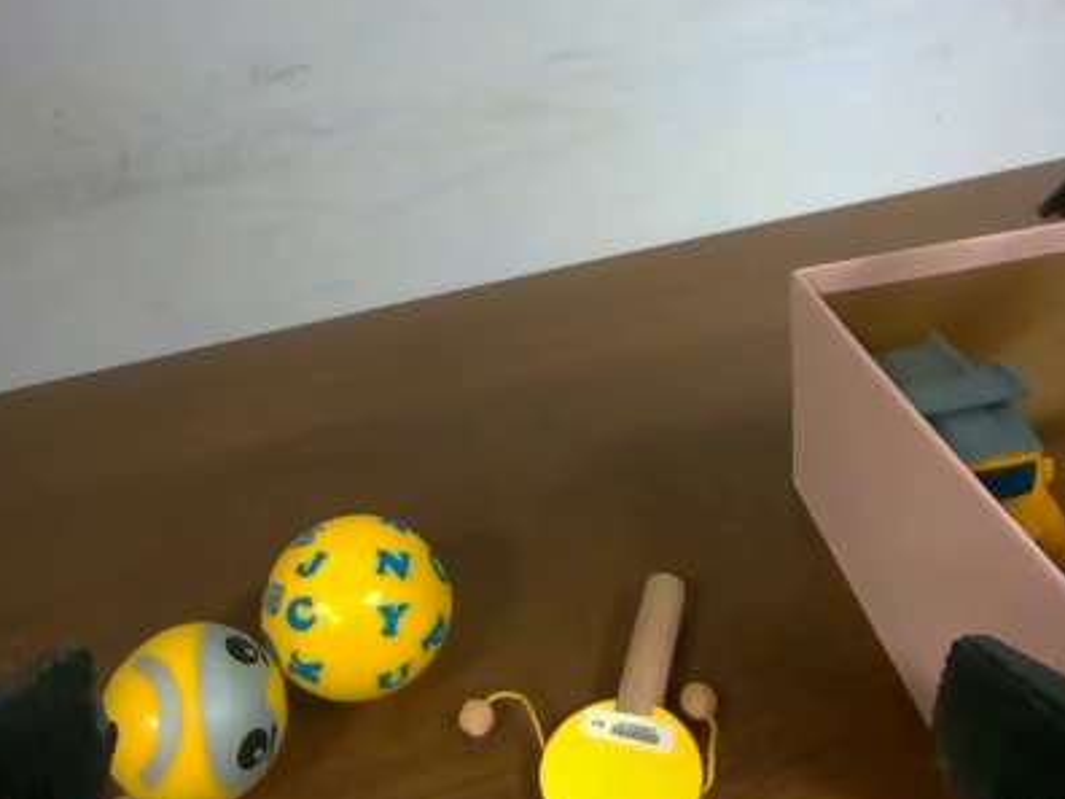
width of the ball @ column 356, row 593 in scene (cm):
6.1
